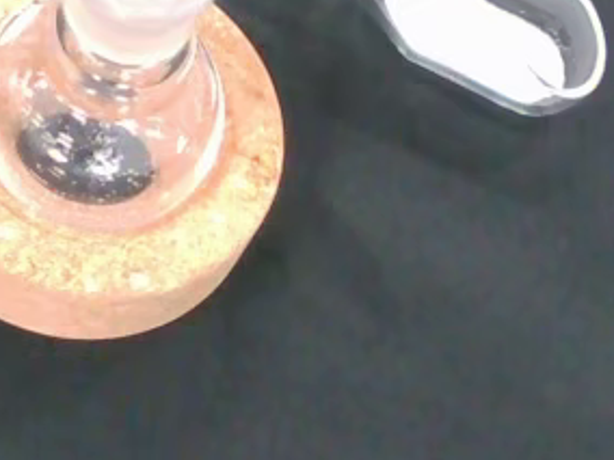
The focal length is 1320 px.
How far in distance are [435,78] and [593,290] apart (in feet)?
0.219

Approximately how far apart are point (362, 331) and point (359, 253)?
0.064 feet

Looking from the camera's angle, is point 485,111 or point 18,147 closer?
point 18,147

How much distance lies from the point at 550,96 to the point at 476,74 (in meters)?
0.019

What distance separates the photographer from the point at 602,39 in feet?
1.103

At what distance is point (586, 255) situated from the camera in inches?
12.99

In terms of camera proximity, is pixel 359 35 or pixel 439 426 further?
pixel 359 35

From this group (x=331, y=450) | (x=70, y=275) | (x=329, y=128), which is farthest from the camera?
(x=329, y=128)

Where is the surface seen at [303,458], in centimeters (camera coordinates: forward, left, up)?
(28.9, 0.1, -5.1)

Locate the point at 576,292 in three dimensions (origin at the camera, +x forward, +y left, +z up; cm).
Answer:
(32.5, -6.7, -1.6)

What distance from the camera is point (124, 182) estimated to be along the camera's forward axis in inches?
10.41

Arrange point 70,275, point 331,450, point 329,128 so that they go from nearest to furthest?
point 70,275 < point 331,450 < point 329,128

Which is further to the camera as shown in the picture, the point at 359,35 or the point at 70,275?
the point at 359,35

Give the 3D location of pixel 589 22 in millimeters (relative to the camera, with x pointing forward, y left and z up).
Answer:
(336, -71, 52)

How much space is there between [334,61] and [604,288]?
0.289 feet

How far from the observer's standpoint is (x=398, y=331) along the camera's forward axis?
30.7cm

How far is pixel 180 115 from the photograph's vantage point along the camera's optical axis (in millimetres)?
260

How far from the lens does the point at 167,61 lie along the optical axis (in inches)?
9.30

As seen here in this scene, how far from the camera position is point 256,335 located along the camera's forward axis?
0.972ft

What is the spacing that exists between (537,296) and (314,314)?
0.058 meters

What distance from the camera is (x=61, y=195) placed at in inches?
10.35

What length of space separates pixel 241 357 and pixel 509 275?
7.2 cm

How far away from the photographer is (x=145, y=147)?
261 millimetres
